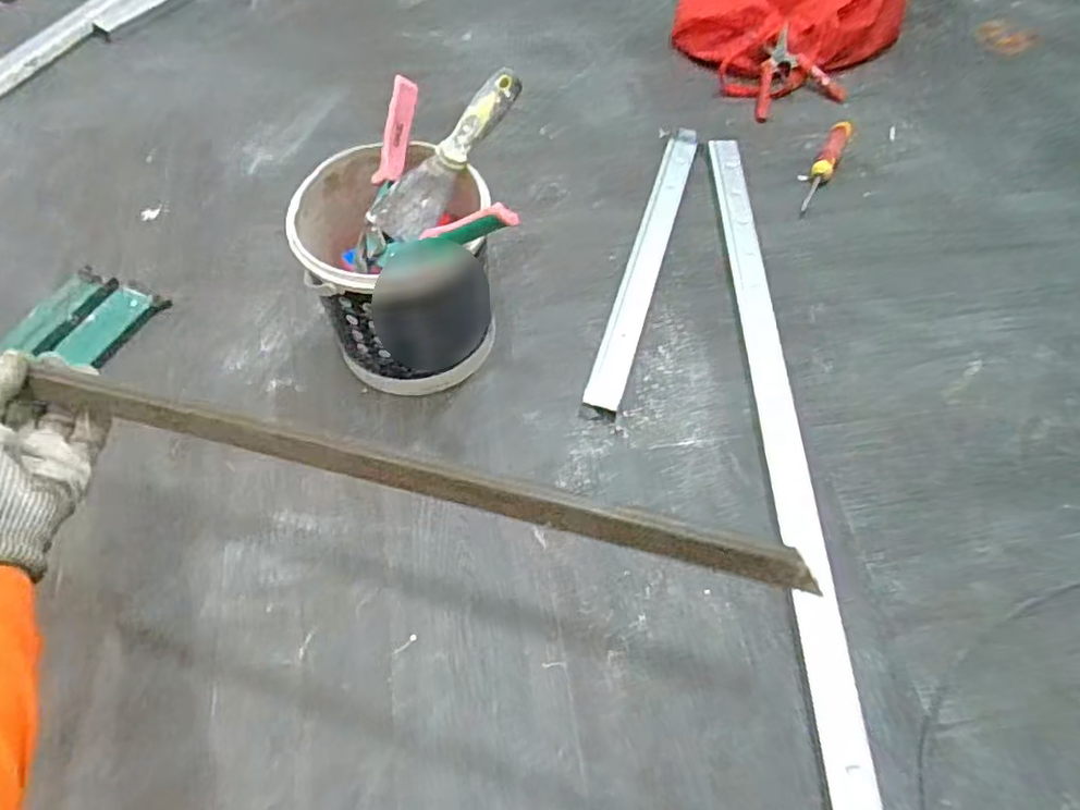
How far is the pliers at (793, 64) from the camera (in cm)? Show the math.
Edge pixels: (786, 24), (761, 122)
Actual size across the view ≈ 15.1 cm
Size in pixels = √((786 - 761)² + (122 - 24)²) = 101 px
Focal length ≈ 670 px
Distance from the camera = focal length × actual size / size in pixels = 670 × 15.1 / 101 = 100.2 cm
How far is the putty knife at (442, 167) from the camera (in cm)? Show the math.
Edge pixels: (522, 84), (380, 233)
Actual size across the view ≈ 19.4 cm
Size in pixels = √((522 - 380)² + (233 - 84)²) = 206 px
Distance from the camera = focal length × actual size / size in pixels = 670 × 19.4 / 206 = 63.1 cm
